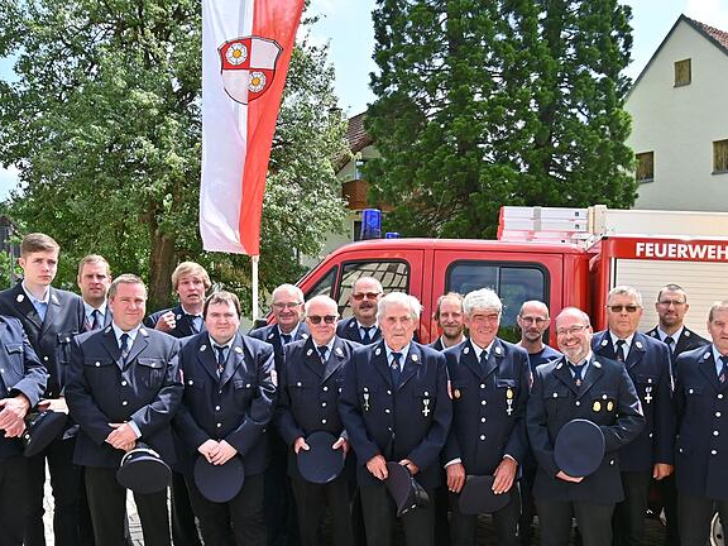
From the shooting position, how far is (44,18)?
59.2 feet

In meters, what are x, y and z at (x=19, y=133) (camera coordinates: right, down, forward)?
(-7.99, -3.25, 18.35)

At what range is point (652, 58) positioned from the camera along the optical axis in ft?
72.8

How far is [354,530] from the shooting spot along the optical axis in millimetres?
4741

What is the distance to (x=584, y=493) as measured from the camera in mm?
3919

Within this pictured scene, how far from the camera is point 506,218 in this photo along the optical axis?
6357 millimetres

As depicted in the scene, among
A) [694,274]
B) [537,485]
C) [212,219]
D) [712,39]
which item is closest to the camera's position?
[537,485]

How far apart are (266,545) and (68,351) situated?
1539 millimetres

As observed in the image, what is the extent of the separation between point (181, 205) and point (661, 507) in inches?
547

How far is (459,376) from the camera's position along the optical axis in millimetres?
4219

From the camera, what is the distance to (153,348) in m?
4.26

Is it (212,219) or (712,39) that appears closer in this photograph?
(212,219)

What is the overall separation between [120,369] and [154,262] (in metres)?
14.5

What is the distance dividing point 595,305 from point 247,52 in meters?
3.64

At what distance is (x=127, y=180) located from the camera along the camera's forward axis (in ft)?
54.3

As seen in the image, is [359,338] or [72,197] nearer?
[359,338]

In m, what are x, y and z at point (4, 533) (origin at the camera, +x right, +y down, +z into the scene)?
(-1.90, 1.38, 4.17)

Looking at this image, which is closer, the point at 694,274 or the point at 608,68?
the point at 694,274

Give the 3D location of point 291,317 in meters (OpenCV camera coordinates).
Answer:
(-0.47, 0.29, 4.98)

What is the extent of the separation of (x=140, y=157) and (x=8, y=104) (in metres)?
4.39

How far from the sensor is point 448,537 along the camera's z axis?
4608 millimetres

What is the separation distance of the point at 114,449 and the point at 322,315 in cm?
132

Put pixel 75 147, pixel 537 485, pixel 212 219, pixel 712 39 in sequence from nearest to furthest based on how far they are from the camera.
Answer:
pixel 537 485 → pixel 212 219 → pixel 75 147 → pixel 712 39
